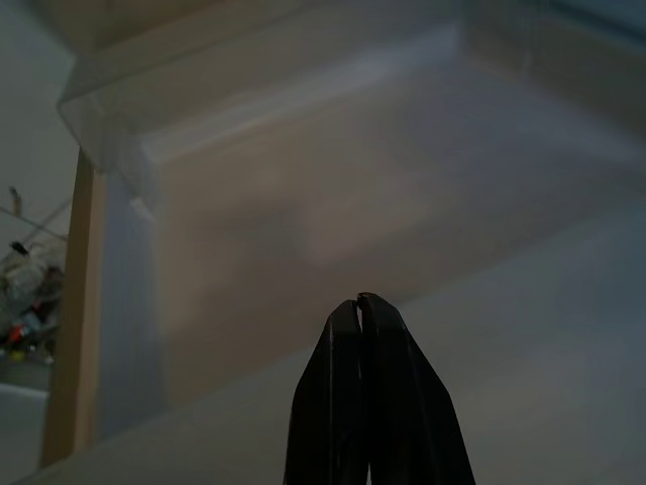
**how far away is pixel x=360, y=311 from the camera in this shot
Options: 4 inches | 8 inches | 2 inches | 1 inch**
4 inches

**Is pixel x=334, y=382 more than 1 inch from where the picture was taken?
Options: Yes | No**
Yes

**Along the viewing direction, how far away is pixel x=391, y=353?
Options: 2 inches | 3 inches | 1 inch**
3 inches

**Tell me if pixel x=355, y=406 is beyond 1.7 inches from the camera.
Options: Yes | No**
Yes

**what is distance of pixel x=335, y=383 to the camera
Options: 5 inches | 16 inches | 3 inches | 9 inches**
3 inches

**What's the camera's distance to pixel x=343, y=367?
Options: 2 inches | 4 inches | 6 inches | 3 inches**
3 inches

